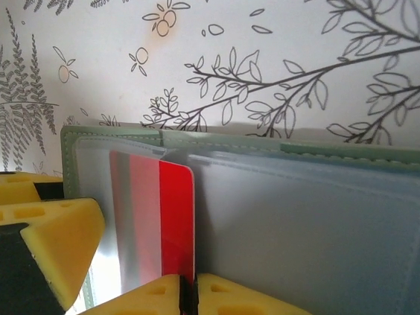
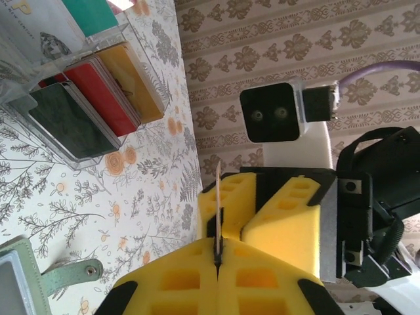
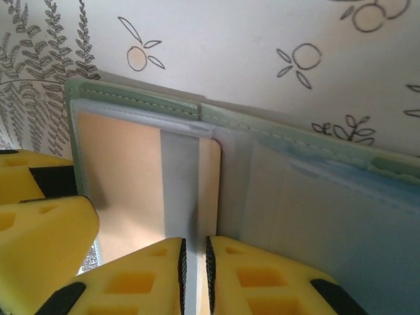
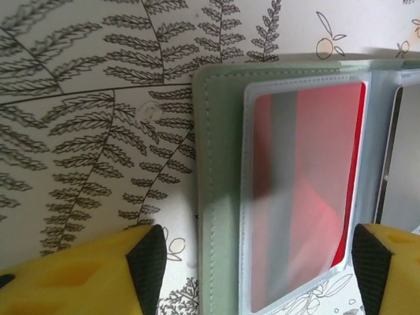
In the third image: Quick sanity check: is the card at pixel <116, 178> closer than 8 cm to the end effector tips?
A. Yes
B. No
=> A.
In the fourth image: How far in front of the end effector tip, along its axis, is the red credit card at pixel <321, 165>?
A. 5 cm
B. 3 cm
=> B.
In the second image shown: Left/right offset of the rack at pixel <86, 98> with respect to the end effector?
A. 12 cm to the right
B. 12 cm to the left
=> B.
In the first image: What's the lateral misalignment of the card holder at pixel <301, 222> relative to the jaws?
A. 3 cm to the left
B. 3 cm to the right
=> B.
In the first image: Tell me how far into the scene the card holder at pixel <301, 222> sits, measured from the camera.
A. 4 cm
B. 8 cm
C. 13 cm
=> B.
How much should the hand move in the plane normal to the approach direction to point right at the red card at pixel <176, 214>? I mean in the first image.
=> 0 cm to the left, then 2 cm up
